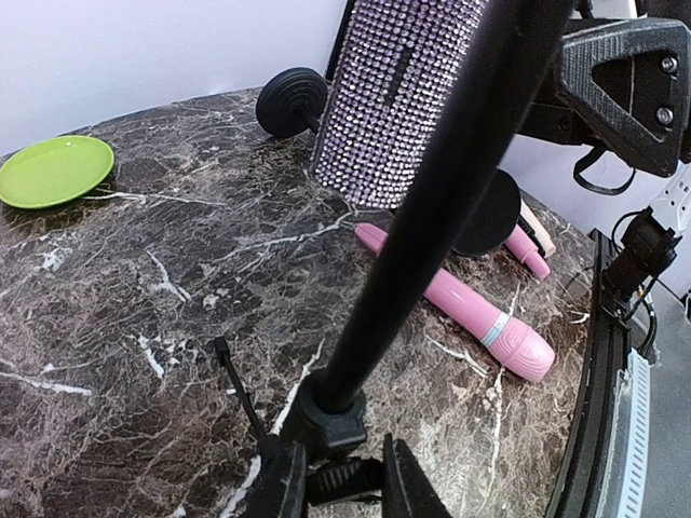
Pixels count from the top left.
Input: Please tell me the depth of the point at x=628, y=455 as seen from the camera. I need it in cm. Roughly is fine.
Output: 27 cm or so.
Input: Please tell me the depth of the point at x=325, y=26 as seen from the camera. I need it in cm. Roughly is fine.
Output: 75 cm or so.
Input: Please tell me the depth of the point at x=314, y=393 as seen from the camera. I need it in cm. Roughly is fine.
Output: 9 cm or so.
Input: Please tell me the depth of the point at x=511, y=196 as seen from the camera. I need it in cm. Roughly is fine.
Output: 40 cm or so.
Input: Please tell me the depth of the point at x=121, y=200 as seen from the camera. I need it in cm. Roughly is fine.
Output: 35 cm or so.
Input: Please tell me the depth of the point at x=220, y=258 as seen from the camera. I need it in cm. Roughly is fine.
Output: 33 cm or so.
